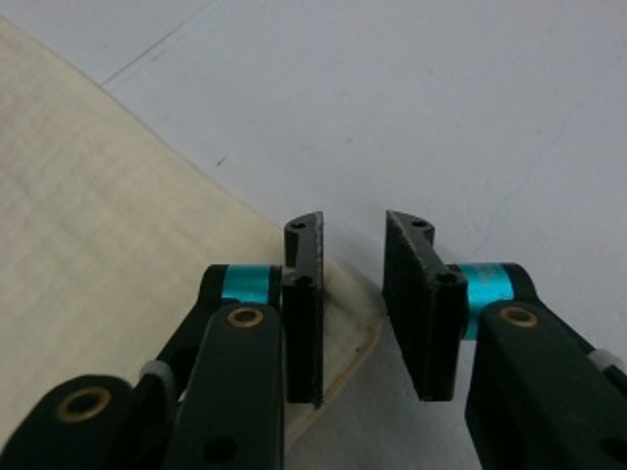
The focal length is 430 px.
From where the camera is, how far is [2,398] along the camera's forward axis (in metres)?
0.107

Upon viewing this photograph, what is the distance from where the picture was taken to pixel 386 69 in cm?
14.4

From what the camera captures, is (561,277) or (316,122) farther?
(316,122)

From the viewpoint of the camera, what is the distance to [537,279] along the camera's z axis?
0.109 metres

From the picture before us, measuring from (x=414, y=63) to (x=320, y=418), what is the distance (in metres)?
0.115

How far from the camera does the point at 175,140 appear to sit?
0.139 meters

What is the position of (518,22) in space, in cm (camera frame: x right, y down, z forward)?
(7.2, -7.4, 14.8)

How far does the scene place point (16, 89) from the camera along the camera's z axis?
6.15 inches

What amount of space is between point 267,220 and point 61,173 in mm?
72

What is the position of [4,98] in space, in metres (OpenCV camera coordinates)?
(-0.113, -0.050, 0.154)

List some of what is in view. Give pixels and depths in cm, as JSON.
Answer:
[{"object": "cream cloth", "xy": [71, 245], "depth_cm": 12.5}]

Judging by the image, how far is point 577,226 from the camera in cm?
11.4

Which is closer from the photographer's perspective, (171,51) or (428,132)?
(428,132)

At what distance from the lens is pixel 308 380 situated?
7.6 cm

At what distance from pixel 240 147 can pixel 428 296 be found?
3.40 inches

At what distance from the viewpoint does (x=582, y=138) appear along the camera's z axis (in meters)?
0.126

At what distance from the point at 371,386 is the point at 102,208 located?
9.4 cm
